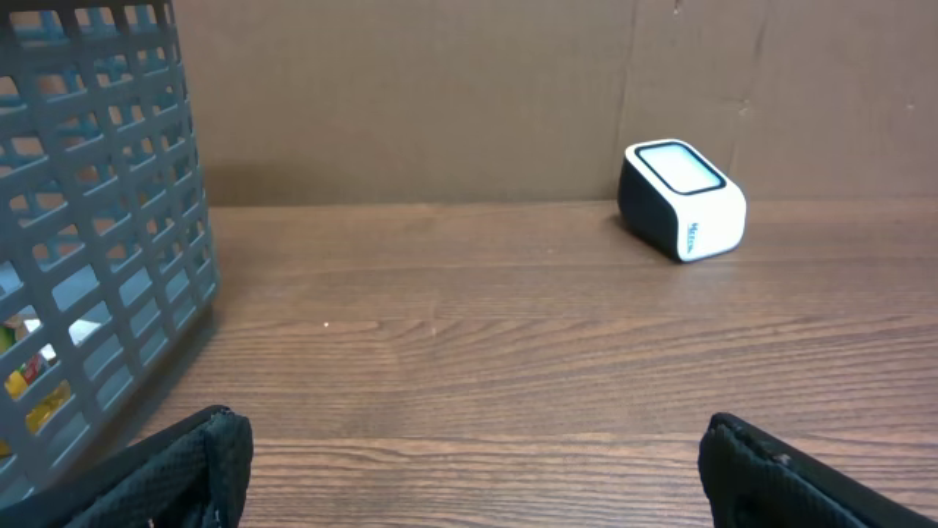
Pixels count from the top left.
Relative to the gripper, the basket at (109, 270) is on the left.
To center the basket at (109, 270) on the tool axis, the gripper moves 194 mm left and 42 mm down.
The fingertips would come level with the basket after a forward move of 155 mm.
